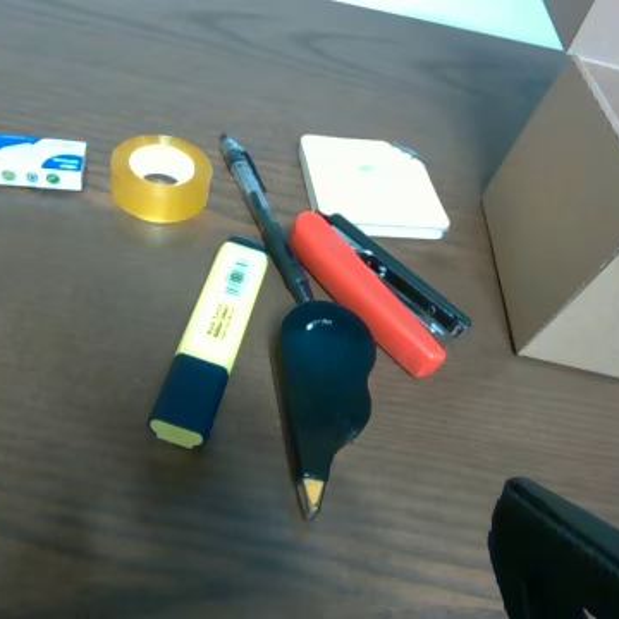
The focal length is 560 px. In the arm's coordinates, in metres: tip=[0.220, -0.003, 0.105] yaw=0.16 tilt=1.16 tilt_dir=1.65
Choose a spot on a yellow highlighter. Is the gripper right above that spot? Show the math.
Yellow highlighter: at (186, 404)
Where the gripper would land: below the image
Offset right in the image ≈ 0.001 m
Offset up in the image ≈ 0.078 m
Image right, in the arm's axes = (cos(yaw), sin(yaw)) = (cos(0.16), sin(0.16)) = (0.987, 0.159)
Image up, in the arm's axes = (-sin(yaw), cos(yaw)) = (-0.159, 0.987)
Move = offset right × image right + offset up × image up = 0.001 × (0.987, 0.159) + 0.078 × (-0.159, 0.987) = (-0.011, 0.077) m
New position = tip + move = (0.220, -0.003) + (-0.011, 0.077) = (0.209, 0.074) m
Length of the move = √((-0.011)² + 0.077²) = 0.078 m
Lined up (within 0.02 m)? 0.078 ≥ 0.02, so no
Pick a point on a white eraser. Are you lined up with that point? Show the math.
White eraser: at (23, 160)
Where the gripper would land: below the image
Offset right in the image ≈ -0.093 m
Offset up in the image ≈ 0.214 m
Image right, in the arm's axes = (cos(yaw), sin(yaw)) = (cos(0.16), sin(0.16)) = (0.987, 0.159)
Image up, in the arm's axes = (-sin(yaw), cos(yaw)) = (-0.159, 0.987)
Move = offset right × image right + offset up × image up = -0.093 × (0.987, 0.159) + 0.214 × (-0.159, 0.987) = (-0.126, 0.196) m
New position = tip + move = (0.220, -0.003) + (-0.126, 0.196) = (0.094, 0.193) m
Length of the move = √((-0.126)² + 0.196²) = 0.233 m
Lined up (within 0.02 m)? 0.233 ≥ 0.02, so no
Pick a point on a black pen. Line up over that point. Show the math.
Black pen: at (245, 171)
Where the gripper would land: below the image
Offset right in the image ≈ 0.027 m
Offset up in the image ≈ 0.240 m
Image right, in the arm's axes = (cos(yaw), sin(yaw)) = (cos(0.16), sin(0.16)) = (0.987, 0.159)
Image up, in the arm's axes = (-sin(yaw), cos(yaw)) = (-0.159, 0.987)
Move = offset right × image right + offset up × image up = 0.027 × (0.987, 0.159) + 0.240 × (-0.159, 0.987) = (-0.012, 0.241) m
New position = tip + move = (0.220, -0.003) + (-0.012, 0.241) = (0.208, 0.238) m
Length of the move = √((-0.012)² + 0.241²) = 0.241 m
Lined up already (within 0.02 m)? 0.241 ≥ 0.02, so no
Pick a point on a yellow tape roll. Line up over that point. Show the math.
Yellow tape roll: at (160, 165)
Where the gripper would land: below the image
Offset right in the image ≈ -0.022 m
Offset up in the image ≈ 0.226 m
Image right, in the arm's axes = (cos(yaw), sin(yaw)) = (cos(0.16), sin(0.16)) = (0.987, 0.159)
Image up, in the arm's axes = (-sin(yaw), cos(yaw)) = (-0.159, 0.987)
Move = offset right × image right + offset up × image up = -0.022 × (0.987, 0.159) + 0.226 × (-0.159, 0.987) = (-0.058, 0.220) m
New position = tip + move = (0.220, -0.003) + (-0.058, 0.220) = (0.162, 0.217) m
Length of the move = √((-0.058)² + 0.220²) = 0.228 m
Lined up already (within 0.02 m)? 0.228 ≥ 0.02, so no
